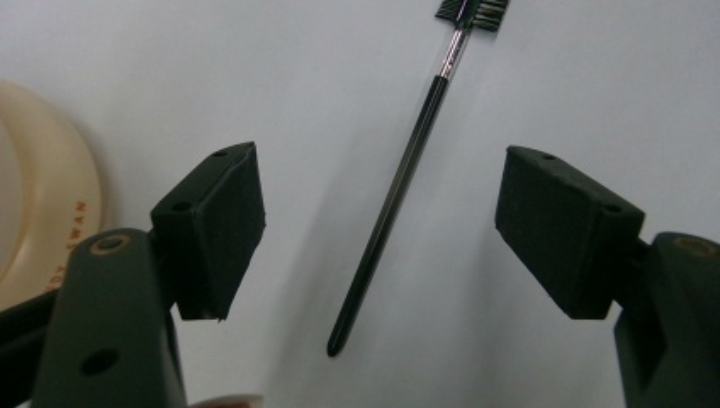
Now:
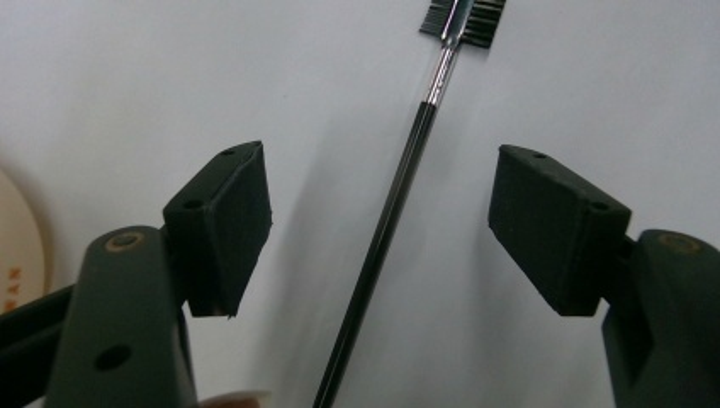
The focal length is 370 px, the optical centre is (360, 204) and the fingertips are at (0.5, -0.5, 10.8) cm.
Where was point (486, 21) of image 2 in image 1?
[495, 8]
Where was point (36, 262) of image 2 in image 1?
[95, 201]
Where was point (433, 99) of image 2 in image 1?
[446, 73]
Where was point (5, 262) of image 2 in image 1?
[74, 195]
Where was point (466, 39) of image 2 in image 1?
[476, 24]
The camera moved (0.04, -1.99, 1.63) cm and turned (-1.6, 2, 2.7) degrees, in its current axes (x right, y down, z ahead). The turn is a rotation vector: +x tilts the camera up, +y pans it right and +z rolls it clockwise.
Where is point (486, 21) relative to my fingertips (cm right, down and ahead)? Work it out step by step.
Match in image 1: (495, 8)
Lens distortion: small
Without the rotation = (495, 8) rotated by (1.6, -2, -2.7) degrees = (473, -9)
Parallax in y = -9 - 21 = -30 px
Pixels from centre = -9 - 204 = -213 px
Depth = (focal length · move down - pixels from centre · move ahead) / parallax = (370 · (-1.99) - (-213) · 1.63) / (-30) = (-736.3 - (-347.19)) / (-30) = -389.11 / (-30) = 13.0 cm
Right of the camera = (x - centre x) · depth / focal length = (486 - 360) · 13.0 / 370 = 4.4 cm
Down from the camera = (y - centre y) · depth / focal length = (21 - 204) · 13.0 / 370 = -6.4 cm
Offset = (right, down, depth) - fingertips = (4.4, -6.4, 13.0) - (0.5, -0.5, 10.8) = (3.9, -5.9, 2.2) cm
Between the fingers? no
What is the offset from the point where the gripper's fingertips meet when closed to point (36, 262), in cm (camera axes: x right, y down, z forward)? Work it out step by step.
Match in image 1: (95, 201)
Lens distortion: small
Without the rotation = (95, 201) rotated by (1.6, -2, -2.7) degrees = (75, 204)
Parallax in y = 204 - 262 = -58 px
Pixels from centre = 204 - 204 = 0 px
Depth = (focal length · move down - pixels from centre · move ahead) / parallax = (370 · (-1.99) - 0 · 1.63) / (-58) = (-736.3 - 0) / (-58) = -736.3 / (-58) = 12.7 cm
Right of the camera = (x - centre x) · depth / focal length = (36 - 360) · 12.7 / 370 = -11.1 cm
Down from the camera = (y - centre y) · depth / focal length = (262 - 204) · 12.7 / 370 = 2.0 cm
Offset = (right, down, depth) - fingertips = (-11.1, 2.0, 12.7) - (0.5, -0.5, 10.8) = (-11.6, 2.5, 1.9) cm
Between the fingers? no
